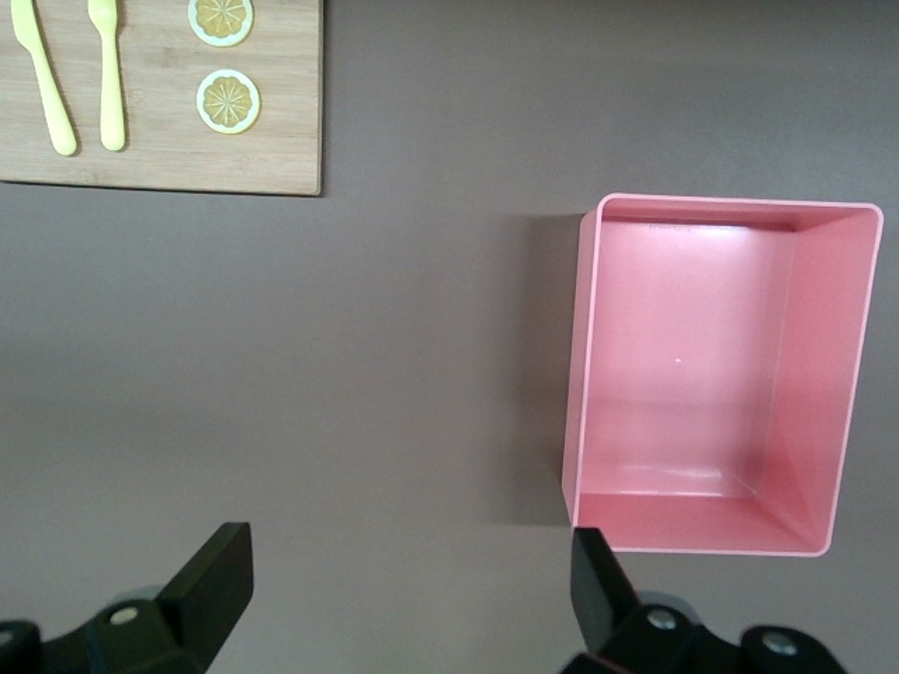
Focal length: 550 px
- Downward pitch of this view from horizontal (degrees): 80
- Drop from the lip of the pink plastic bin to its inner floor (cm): 9.6
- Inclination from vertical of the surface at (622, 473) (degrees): 89
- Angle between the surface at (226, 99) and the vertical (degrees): 88
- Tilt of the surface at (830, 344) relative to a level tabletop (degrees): 89
